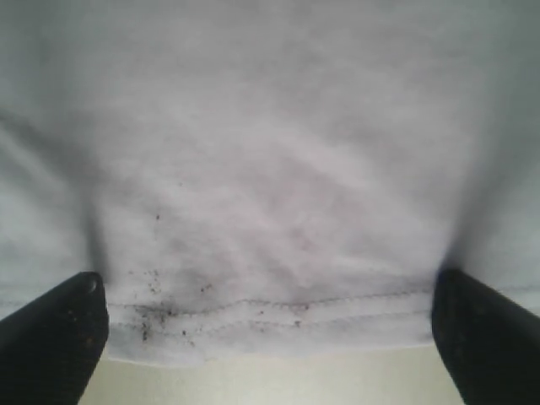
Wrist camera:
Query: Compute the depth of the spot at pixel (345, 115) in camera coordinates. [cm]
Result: 10.8 cm, roughly.
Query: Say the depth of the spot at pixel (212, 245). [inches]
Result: That's 4.9 in.
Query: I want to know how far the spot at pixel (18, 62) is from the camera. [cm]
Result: Roughly 10.7 cm from the viewpoint.
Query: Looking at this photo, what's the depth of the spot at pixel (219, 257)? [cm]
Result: The camera is 12.6 cm from the spot at pixel (219, 257).
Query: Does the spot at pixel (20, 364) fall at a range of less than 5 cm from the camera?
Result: Nope.
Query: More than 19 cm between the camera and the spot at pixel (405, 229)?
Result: Nope.
